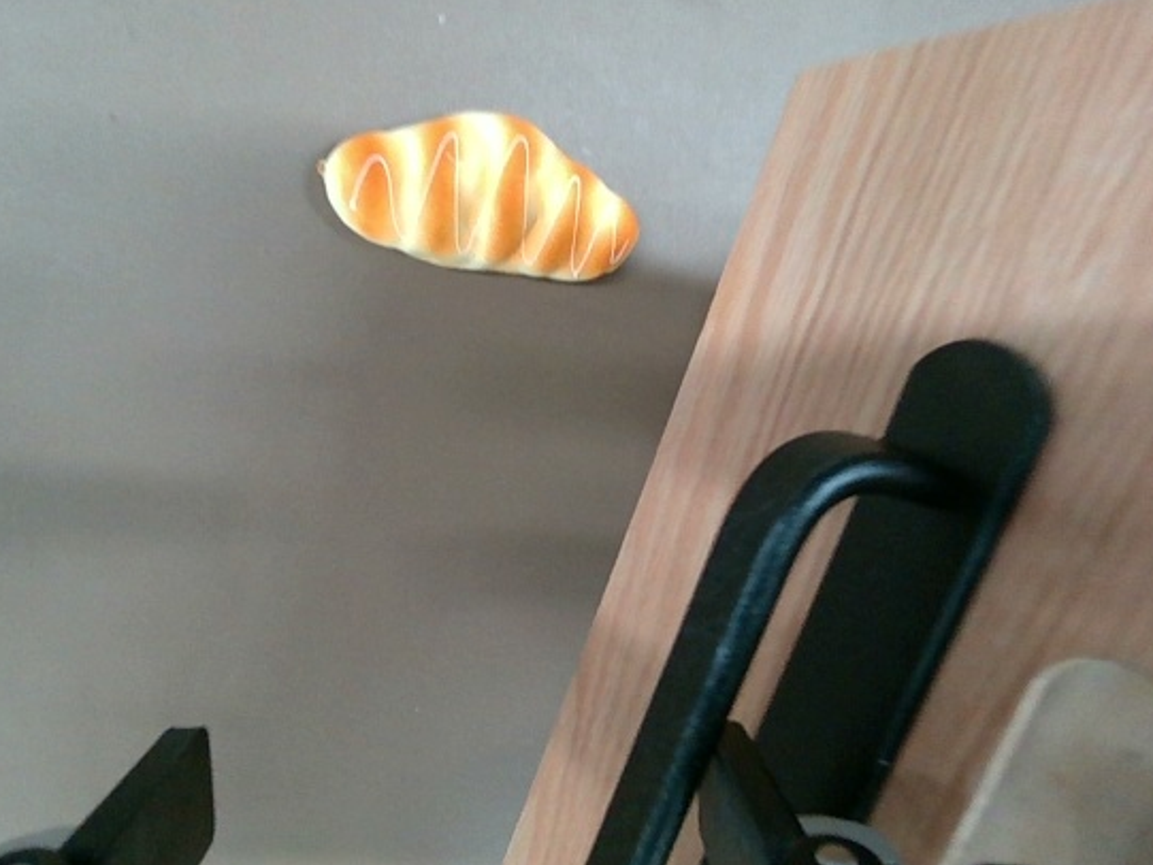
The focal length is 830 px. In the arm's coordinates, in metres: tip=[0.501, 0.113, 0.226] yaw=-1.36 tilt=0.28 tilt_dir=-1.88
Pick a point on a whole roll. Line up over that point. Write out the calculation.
Whole roll: at (482, 194)
Going straight down, the gripper lands at: (356, 406)
Offset right in the picture ≈ 0.051 m
Offset up in the picture ≈ 0.091 m
Picture right, in the arm's axes = (cos(yaw), sin(yaw)) = (cos(-1.36), sin(-1.36)) = (0.209, -0.978)
Picture up, in the arm's axes = (-sin(yaw), cos(yaw)) = (0.978, 0.209)
Move = offset right · picture right + offset up · picture up = 0.051 · (0.209, -0.978) + 0.091 · (0.978, 0.209) = (0.100, -0.031) m
Goal = tip + move = (0.501, 0.113) + (0.100, -0.031) = (0.601, 0.082) m
Length of the move = √(0.100² + (-0.031)²) = 0.105 m
Lined up before moving (within 0.02 m)? 0.105 ≥ 0.02, so no
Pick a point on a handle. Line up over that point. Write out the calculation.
Handle: at (742, 614)
Going straight down, the gripper lands at: (356, 406)
Offset right in the picture ≈ 0.041 m
Offset up in the picture ≈ 0.034 m (measured parallel to the ground, though from here the point appears below the landing spot)
Picture right, in the arm's axes = (cos(yaw), sin(yaw)) = (cos(-1.36), sin(-1.36)) = (0.209, -0.978)
Picture up, in the arm's axes = (-sin(yaw), cos(yaw)) = (0.978, 0.209)
Move = offset right · picture right + offset up · picture up = 0.041 · (0.209, -0.978) + 0.034 · (0.978, 0.209) = (0.042, -0.033) m
Goal = tip + move = (0.501, 0.113) + (0.042, -0.033) = (0.543, 0.080) m
Length of the move = √(0.042² + (-0.033)²) = 0.053 m
Lined up before moving (within 0.02 m)? 0.053 ≥ 0.02, so no
